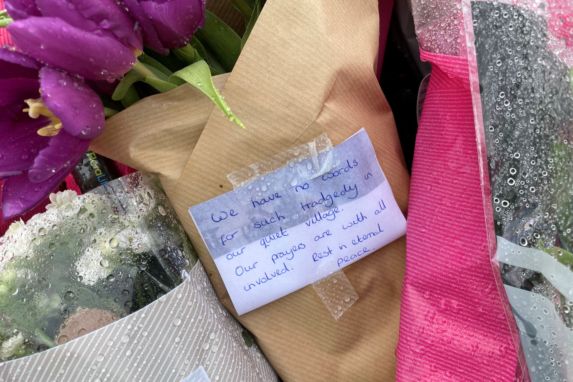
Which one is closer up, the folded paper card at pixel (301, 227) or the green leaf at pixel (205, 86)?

The green leaf, it seems.

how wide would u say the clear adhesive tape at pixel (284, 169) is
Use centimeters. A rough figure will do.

About 2 cm across.

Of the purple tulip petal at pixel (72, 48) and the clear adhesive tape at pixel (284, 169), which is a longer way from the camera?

My answer is the clear adhesive tape.

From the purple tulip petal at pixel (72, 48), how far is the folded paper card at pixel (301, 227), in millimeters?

About 159 mm apart.

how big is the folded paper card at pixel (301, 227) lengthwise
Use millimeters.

That's around 118 mm.

